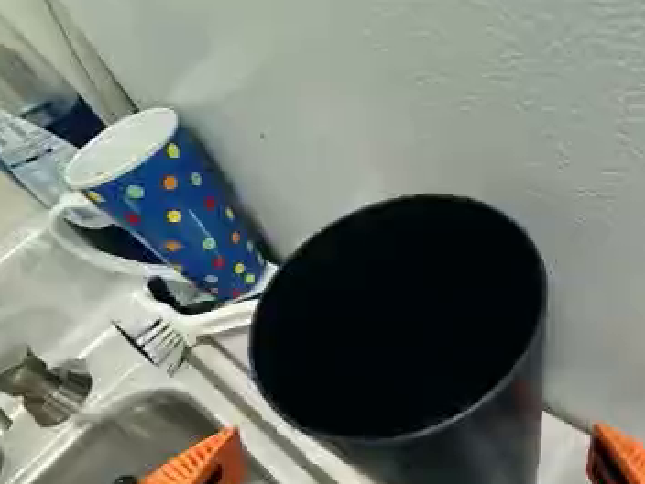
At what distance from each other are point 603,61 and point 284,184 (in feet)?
0.746

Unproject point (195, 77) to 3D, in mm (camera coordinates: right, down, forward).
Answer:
(-74, -96, 313)

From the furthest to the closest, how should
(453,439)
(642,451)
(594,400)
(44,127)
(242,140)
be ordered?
1. (44,127)
2. (242,140)
3. (594,400)
4. (642,451)
5. (453,439)

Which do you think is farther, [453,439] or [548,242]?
[548,242]

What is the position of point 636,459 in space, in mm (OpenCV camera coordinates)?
(103, 70, 117)

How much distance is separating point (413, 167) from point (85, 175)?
25.8cm

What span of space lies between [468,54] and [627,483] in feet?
0.478

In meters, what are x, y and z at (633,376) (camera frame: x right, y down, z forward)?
(0.136, 0.057, 0.163)

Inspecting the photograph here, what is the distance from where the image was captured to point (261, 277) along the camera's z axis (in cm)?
43.3

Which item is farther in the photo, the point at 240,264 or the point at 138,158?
the point at 240,264

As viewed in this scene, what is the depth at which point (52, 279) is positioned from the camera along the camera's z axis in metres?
0.472

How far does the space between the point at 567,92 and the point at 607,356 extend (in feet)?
0.385

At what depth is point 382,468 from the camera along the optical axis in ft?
0.355

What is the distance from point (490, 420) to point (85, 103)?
408 mm

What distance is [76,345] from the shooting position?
0.473 meters

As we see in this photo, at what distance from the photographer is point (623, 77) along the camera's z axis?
10.6 centimetres

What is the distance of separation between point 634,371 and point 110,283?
486 millimetres

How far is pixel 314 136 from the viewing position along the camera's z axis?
246mm

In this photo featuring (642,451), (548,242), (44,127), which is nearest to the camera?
(642,451)

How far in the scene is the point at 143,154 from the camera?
0.339m

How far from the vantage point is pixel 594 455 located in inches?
5.66

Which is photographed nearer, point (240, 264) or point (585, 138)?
point (585, 138)

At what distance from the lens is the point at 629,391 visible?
6.72 inches
